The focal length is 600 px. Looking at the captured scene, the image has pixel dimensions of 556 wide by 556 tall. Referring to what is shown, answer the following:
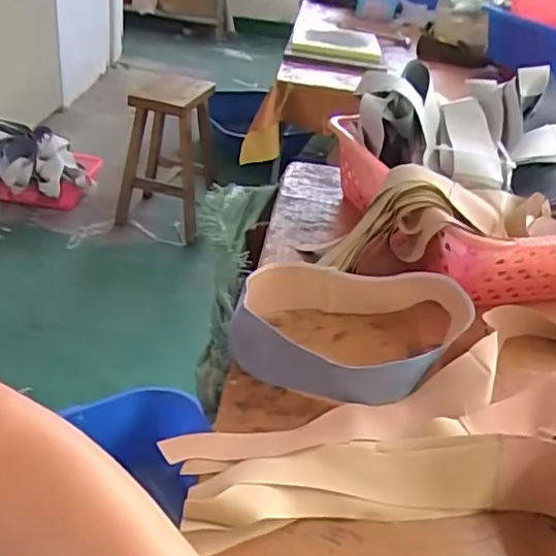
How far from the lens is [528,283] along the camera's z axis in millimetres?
712

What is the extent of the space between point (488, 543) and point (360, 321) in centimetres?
28.3

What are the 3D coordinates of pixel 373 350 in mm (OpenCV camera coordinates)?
(104, 78, 650)

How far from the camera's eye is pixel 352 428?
0.527 meters

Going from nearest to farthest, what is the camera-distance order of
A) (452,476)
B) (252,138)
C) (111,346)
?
(452,476) < (252,138) < (111,346)

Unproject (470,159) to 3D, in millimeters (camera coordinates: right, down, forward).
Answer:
(257, -158, 796)

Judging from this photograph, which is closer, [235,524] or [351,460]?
[235,524]

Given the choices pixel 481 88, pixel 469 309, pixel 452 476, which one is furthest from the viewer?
pixel 481 88

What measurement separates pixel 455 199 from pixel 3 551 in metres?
0.593

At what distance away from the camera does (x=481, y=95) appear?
2.886 feet

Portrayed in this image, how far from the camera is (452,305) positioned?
2.132ft

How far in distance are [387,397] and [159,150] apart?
5.386 ft

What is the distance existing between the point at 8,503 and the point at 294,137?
2.153 meters

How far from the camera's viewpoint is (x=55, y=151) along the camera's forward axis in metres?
1.998

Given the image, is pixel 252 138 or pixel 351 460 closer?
pixel 351 460

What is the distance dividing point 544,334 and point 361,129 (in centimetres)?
38.9

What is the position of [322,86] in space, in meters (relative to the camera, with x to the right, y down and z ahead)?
(0.108, -0.467, 1.459)

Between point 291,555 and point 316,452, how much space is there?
88mm

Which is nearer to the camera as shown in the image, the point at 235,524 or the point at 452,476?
the point at 235,524

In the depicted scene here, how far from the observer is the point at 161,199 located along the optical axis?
80.41 inches

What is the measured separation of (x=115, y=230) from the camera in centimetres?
203.6

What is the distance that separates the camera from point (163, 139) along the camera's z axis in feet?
6.660

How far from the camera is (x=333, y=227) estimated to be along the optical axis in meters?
0.856
